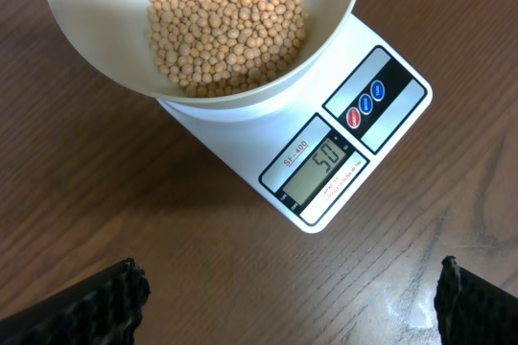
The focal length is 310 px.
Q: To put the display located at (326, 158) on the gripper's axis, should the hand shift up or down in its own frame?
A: down
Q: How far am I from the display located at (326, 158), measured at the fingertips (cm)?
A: 15.2 centimeters
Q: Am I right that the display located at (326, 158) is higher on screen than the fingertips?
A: yes
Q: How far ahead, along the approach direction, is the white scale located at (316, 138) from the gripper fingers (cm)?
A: 15.5 centimeters
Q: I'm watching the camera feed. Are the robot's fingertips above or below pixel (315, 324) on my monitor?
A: above
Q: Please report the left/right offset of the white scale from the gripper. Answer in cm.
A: right: 1.6 centimeters
